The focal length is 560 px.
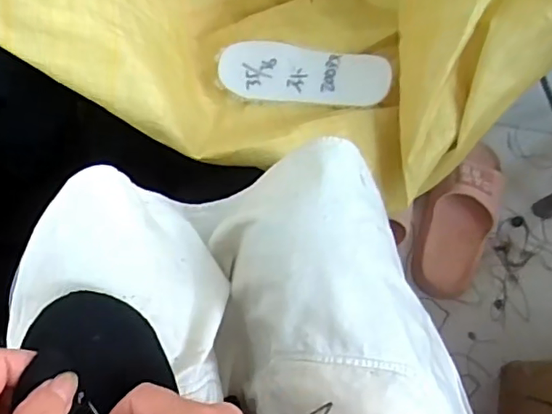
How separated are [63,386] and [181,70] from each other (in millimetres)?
422

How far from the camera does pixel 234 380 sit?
0.46 metres

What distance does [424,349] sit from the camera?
40.6cm

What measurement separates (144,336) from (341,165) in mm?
189

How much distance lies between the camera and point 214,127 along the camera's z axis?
615 mm

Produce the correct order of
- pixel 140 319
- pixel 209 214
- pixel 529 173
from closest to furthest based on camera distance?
pixel 140 319
pixel 209 214
pixel 529 173

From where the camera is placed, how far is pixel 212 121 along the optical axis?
618 millimetres

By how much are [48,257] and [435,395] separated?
27.9 centimetres

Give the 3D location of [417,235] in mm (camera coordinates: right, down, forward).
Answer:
(213, 43, 859)

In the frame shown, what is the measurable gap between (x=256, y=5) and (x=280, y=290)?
0.46 metres

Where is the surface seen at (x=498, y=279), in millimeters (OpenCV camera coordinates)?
(340, 111, 879)

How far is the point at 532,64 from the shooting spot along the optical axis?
1.786ft

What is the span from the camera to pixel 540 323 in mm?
861

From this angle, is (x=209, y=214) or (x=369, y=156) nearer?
(x=209, y=214)

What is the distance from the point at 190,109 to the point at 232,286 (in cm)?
24.5

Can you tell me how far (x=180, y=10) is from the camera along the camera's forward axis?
716 millimetres

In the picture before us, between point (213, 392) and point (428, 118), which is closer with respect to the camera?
point (213, 392)

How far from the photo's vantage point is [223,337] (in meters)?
0.46

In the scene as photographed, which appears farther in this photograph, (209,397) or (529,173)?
(529,173)

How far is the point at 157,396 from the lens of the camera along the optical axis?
299mm

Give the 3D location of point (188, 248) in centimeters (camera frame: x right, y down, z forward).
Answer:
(-7.2, 3.4, 45.4)

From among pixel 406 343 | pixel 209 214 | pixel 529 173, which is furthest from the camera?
pixel 529 173
